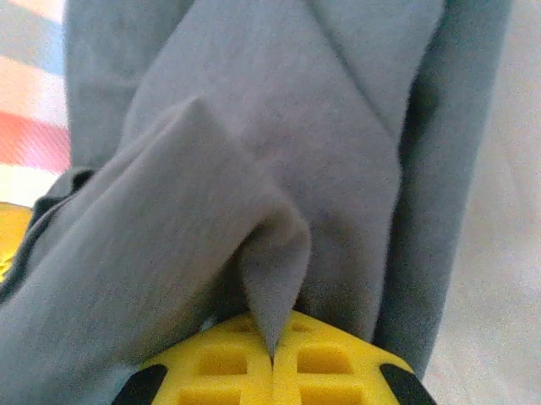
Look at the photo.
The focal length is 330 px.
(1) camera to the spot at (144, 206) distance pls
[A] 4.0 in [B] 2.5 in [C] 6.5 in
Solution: [B] 2.5 in
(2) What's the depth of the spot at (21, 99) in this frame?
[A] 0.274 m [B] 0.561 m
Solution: [B] 0.561 m
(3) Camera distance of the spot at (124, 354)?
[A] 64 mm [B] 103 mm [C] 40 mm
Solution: [A] 64 mm
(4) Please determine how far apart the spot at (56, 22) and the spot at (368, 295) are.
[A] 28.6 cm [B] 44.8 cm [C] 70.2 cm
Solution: [C] 70.2 cm
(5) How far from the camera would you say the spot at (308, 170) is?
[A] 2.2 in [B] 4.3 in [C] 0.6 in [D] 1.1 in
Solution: [B] 4.3 in
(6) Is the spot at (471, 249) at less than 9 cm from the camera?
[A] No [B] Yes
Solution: [A] No
